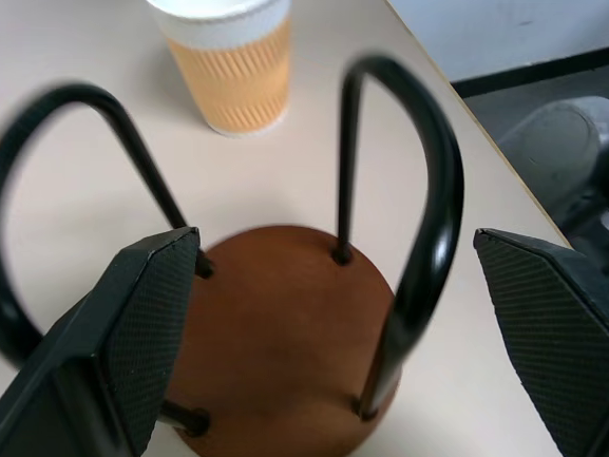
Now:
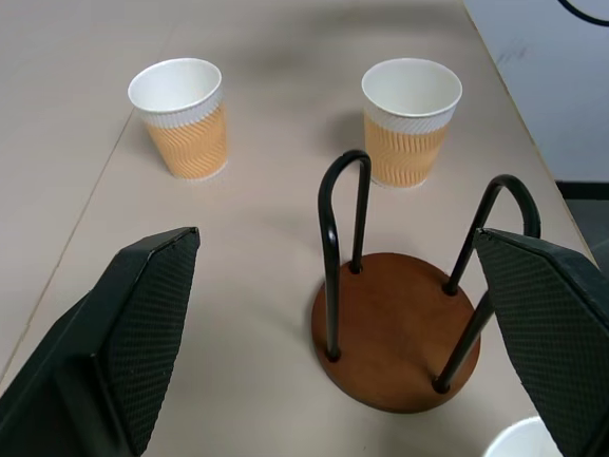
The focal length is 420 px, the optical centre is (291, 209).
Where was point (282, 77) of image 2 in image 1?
[68, 22]
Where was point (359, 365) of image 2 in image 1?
[239, 421]
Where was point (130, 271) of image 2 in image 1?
on the gripper
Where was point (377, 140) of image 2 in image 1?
[193, 71]
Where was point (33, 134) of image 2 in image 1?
out of view
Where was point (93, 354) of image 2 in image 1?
on the gripper
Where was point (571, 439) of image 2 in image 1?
on the gripper
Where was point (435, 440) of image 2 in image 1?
out of view
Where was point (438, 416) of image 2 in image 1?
[370, 456]
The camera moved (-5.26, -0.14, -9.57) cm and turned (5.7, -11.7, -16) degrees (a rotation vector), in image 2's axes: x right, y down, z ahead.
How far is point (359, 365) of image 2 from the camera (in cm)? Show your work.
Same point in image 1: (239, 421)
Lens distortion: small
With the camera's turn undone = (239, 421) rotated by (-5.7, 11.7, 16) degrees = (259, 459)
Shift in x = 259 - 359 = -100 px
Pixels from centre = 259 - 291 = -32 px
Depth = (focal length * move right - pixels from centre * move ahead) / shift = (420 * (-5.26) - (-32) * (-9.57)) / (-100) = (-2209.2 - 306.24) / (-100) = -2515.44 / (-100) = 25.2 cm
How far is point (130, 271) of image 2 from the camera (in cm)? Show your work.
Same point in image 1: it moves with the camera, so can't triangulate
Depth by eye: about 7.3 cm
